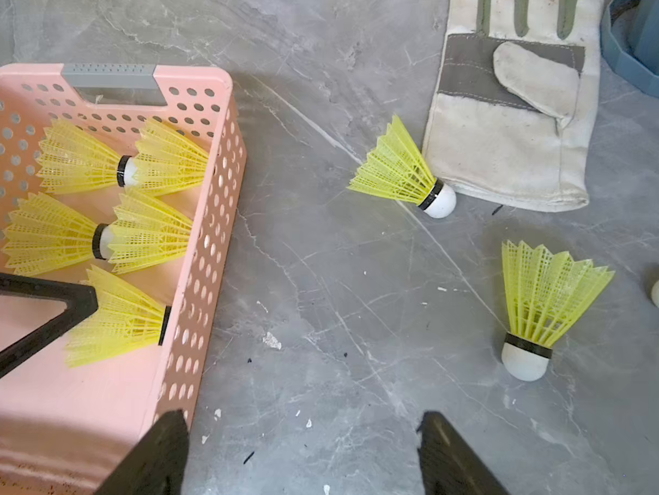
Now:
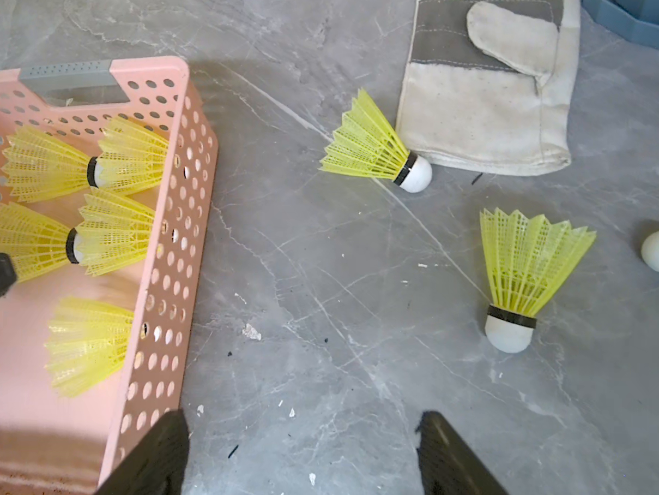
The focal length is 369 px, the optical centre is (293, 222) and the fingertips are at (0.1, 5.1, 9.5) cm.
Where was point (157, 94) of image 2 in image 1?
[196, 101]
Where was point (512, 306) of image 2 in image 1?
[530, 335]
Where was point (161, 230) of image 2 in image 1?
[198, 236]
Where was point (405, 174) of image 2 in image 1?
[431, 200]
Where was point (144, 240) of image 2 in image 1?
[173, 243]
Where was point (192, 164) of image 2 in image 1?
[225, 173]
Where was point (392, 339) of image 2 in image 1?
[410, 359]
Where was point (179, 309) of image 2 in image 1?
[203, 313]
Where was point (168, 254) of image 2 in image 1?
[200, 259]
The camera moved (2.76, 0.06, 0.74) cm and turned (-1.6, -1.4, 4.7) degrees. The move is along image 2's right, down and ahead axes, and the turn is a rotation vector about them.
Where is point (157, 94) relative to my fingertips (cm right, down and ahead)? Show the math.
Match in image 1: (196, 101)
Lens distortion: small
Corrected for the turn = (196, 101) rotated by (1.6, 1.4, -4.7) degrees = (195, 98)
Shift in x = 195 − 157 = 38 px
Pixels from centre = 195 − 293 = -98 px
Depth = (focal length × move right − pixels from centre × move ahead) ÷ shift = (369 × 2.76 − (-98) × 0.74) ÷ 38 = (1018.44 − (-72.52)) ÷ 38 = 1090.96 ÷ 38 = 28.7 cm
Right of the camera ≈ -10.6 cm
Down from the camera ≈ -9.3 cm
From the fingertips = (right, down, depth) − fingertips = (-10.6, -9.3, 28.7) − (0.1, 5.1, 9.5) = (-10.7, -14.4, 19.2) cm
Is that point where the fingertips would close? no
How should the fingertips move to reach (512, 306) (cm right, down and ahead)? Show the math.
Match in image 1: (530, 335)
Lens distortion: small
Corrected for the turn = (530, 335) rotated by (1.6, 1.4, -4.7) degrees = (549, 305)
Shift in x = 549 − 512 = 37 px
Pixels from centre = 549 − 293 = 256 px
Depth = (focal length × move right − pixels from centre × move ahead) ÷ shift = (369 × 2.76 − 256 × 0.74) ÷ 37 = (1018.44 − 189.44) ÷ 37 = 829 ÷ 37 = 22.4 cm
Right of the camera ≈ 13.2 cm
Down from the camera ≈ 4.8 cm
From the fingertips = (right, down, depth) − fingertips = (13.2, 4.8, 22.4) − (0.1, 5.1, 9.5) = (13.1, -0.3, 12.9) cm
Is that point where the fingertips would close? no
